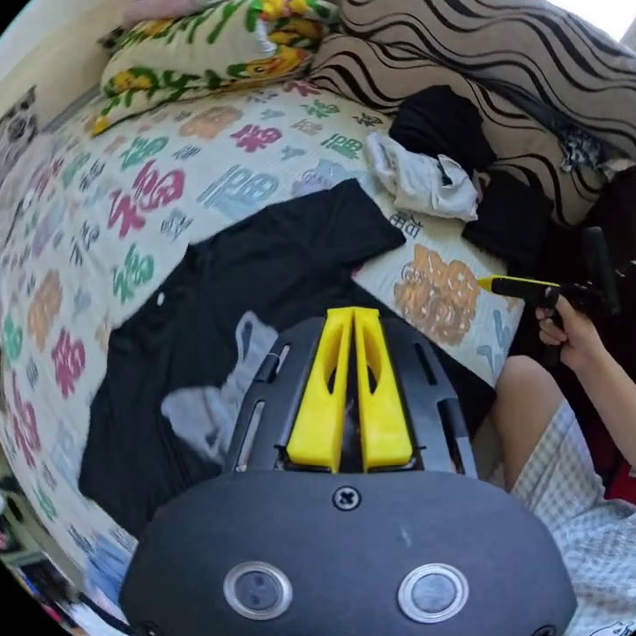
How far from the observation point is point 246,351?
41.0cm

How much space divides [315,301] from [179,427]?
1.066 feet

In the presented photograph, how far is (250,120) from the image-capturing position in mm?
602

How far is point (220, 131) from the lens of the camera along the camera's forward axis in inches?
22.88

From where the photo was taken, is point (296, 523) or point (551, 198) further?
point (551, 198)

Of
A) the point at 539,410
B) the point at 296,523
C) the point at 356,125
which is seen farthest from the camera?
the point at 356,125

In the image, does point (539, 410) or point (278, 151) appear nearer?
point (539, 410)

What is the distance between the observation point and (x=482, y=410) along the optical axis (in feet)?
1.269

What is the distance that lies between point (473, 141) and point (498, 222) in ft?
0.805

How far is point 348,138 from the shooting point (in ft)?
1.937

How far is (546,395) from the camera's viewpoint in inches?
13.05

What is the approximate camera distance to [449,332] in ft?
1.416

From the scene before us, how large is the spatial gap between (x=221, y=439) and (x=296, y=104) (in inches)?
37.12

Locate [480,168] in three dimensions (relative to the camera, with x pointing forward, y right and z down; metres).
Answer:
(0.508, 0.436, -0.411)

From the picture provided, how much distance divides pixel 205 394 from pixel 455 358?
17.68 inches

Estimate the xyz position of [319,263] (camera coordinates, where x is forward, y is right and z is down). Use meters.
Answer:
(0.439, 0.002, -0.098)

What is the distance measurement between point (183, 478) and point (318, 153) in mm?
760

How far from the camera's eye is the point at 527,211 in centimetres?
45.7

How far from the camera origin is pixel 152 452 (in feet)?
1.129

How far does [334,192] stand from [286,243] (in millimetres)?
166

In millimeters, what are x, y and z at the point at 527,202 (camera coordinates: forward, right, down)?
(466, 555, -311)

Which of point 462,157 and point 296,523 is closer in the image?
point 296,523

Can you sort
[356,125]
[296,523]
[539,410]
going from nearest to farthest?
[296,523] → [539,410] → [356,125]
